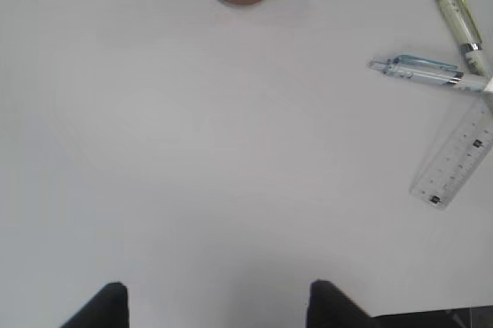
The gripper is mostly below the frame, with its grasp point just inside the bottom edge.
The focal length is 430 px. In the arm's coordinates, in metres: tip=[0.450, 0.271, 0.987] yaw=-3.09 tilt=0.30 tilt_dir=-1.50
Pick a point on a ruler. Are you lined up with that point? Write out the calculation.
Ruler: pixel (468, 145)
Going straight down, the gripper lands at: (215, 219)
Error right in the picture ≈ 0.189 m
Error up in the picture ≈ 0.059 m
Picture right, in the arm's axes = (cos(yaw), sin(yaw)) = (cos(-3.09), sin(-3.09)) = (-0.999, -0.052)
Picture up, in the arm's axes = (-sin(yaw), cos(yaw)) = (0.052, -0.999)
Move = error right × picture right + error up × picture up = 0.189 × (-0.999, -0.052) + 0.059 × (0.052, -0.999) = (-0.186, -0.069) m
New position = tip + move = (0.450, 0.271) + (-0.186, -0.069) = (0.264, 0.202) m
Distance to move = √((-0.186)² + (-0.069)²) = 0.198 m
Lined up (within 0.02 m)? 0.198 ≥ 0.02, so no
